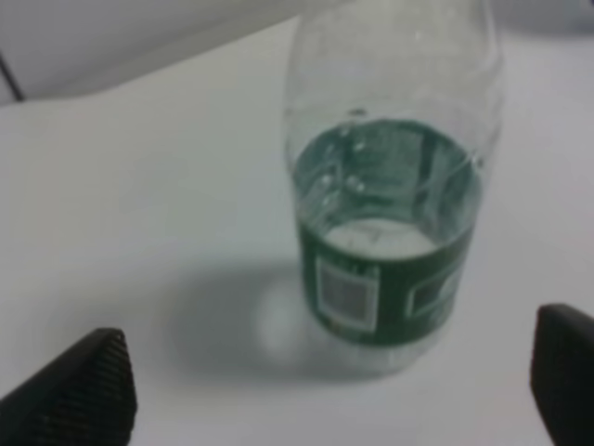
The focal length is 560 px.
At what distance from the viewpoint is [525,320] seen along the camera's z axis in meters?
0.291

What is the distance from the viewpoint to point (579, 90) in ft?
1.335

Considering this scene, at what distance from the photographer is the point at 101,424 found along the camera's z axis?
0.100 m

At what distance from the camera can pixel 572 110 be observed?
39.4cm
